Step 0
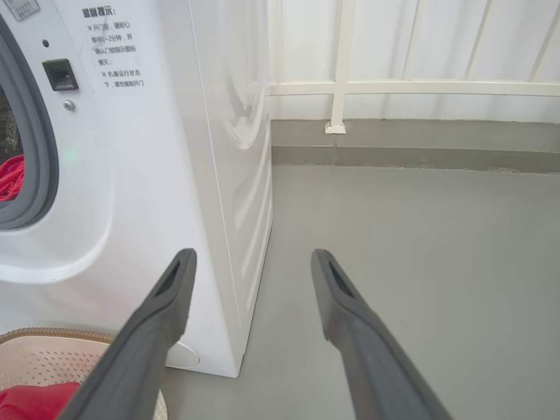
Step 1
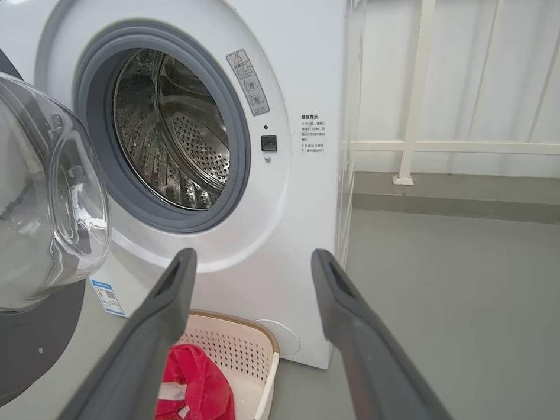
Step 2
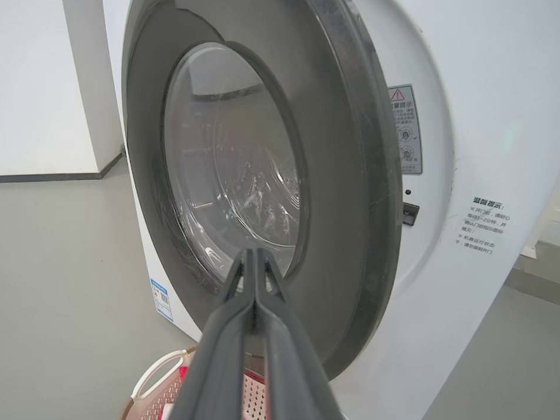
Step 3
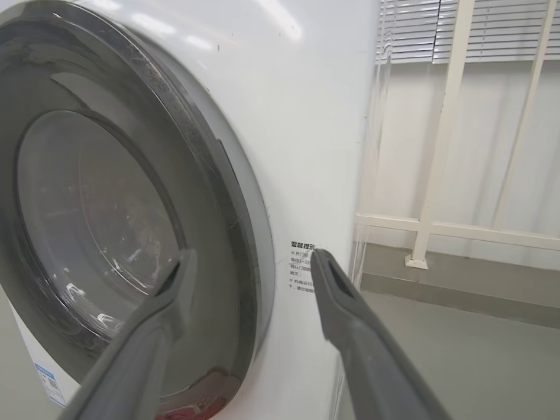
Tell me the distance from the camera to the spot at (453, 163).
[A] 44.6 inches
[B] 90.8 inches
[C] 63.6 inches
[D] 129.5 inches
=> [A]
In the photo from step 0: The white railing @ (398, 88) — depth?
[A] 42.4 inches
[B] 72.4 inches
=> [A]
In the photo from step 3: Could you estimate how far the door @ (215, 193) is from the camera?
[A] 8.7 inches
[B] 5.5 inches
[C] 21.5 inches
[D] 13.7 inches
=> [A]
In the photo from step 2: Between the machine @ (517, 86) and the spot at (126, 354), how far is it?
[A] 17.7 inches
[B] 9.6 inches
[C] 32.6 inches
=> [C]
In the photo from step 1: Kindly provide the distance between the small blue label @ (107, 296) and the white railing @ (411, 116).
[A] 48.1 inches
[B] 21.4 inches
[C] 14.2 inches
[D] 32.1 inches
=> [A]
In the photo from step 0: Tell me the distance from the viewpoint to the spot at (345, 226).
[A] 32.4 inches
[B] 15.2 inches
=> [A]
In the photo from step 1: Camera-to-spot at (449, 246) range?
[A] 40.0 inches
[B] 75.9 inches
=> [A]
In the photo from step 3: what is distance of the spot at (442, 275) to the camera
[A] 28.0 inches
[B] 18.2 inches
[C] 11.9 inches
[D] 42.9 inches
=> [D]
